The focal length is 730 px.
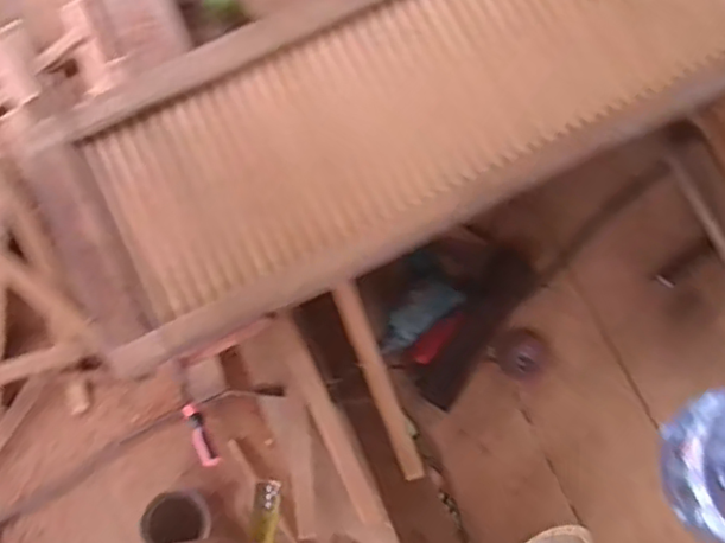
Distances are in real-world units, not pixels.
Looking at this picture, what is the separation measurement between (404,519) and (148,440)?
47.6 centimetres

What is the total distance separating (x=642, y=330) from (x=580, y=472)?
0.922 feet

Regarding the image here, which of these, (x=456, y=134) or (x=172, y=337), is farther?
(x=456, y=134)

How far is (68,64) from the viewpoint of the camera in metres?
1.472

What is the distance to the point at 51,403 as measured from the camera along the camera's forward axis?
1291 mm

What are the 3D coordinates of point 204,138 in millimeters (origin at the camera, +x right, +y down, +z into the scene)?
(-279, -234, 1300)

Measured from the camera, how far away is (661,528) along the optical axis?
1235 millimetres

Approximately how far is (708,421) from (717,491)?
104mm

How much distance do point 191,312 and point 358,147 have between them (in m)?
0.420

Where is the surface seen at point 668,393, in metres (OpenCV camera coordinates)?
(0.536, 0.215, 1.288)

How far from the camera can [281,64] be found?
4.359ft

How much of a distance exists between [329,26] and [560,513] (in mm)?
952

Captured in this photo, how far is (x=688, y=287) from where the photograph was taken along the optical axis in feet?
4.255

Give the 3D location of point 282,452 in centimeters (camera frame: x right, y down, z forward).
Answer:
(-13.4, 30.6, 122.2)

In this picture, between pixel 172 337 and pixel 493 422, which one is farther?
pixel 493 422

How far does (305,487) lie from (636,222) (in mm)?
776

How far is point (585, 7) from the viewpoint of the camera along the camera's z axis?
136.0 cm

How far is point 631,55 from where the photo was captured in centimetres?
135.8

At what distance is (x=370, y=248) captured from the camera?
48.01 inches

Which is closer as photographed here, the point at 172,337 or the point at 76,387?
the point at 172,337

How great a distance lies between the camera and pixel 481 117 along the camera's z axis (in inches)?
53.15
